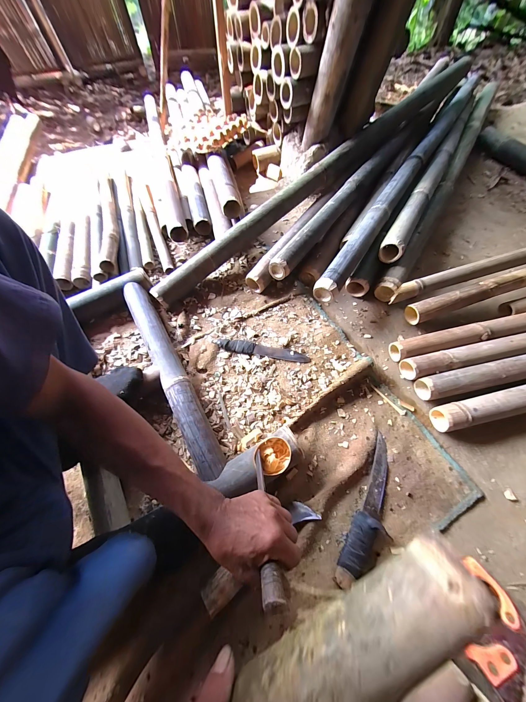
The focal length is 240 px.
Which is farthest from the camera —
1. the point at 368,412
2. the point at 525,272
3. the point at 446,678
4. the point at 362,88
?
the point at 362,88

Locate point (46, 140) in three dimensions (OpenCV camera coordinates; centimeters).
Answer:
(-149.9, -146.2, 164.8)

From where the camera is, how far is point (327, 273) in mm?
633

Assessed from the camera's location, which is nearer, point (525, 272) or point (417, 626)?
point (417, 626)

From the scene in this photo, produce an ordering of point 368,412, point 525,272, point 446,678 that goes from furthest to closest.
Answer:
point 525,272
point 368,412
point 446,678

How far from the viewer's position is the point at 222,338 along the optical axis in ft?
2.259

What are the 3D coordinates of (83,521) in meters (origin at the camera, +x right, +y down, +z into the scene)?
(-0.365, 0.347, 0.483)

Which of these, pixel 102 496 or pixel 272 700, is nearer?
pixel 272 700

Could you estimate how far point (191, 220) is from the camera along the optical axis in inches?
34.10

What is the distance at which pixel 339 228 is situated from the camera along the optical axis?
31.00 inches

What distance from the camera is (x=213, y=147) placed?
35.92 inches

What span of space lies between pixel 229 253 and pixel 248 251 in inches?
4.57

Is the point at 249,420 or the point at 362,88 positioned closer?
the point at 249,420

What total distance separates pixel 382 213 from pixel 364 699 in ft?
2.998

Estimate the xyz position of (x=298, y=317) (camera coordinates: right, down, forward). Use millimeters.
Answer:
(109, -102, 720)

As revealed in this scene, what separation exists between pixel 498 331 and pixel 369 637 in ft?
2.416

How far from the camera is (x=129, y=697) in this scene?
14.59 inches

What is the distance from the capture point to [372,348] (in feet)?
2.183

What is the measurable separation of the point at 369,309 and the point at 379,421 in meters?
0.340

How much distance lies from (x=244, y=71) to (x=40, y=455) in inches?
56.17

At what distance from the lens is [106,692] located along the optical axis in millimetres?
379

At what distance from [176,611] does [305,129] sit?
1.393 meters

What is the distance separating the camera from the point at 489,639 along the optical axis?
363 millimetres
